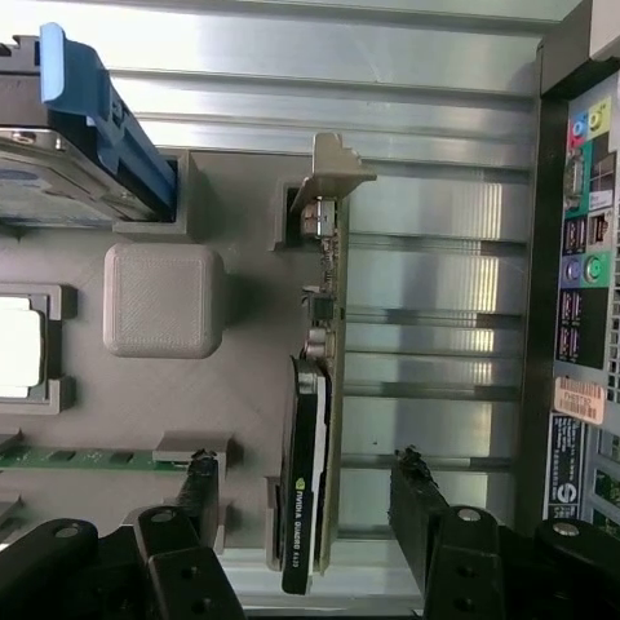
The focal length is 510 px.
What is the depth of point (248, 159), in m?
0.265
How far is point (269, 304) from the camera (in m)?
0.267
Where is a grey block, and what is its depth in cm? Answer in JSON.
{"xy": [164, 302], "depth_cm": 12.6}
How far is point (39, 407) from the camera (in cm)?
25.2
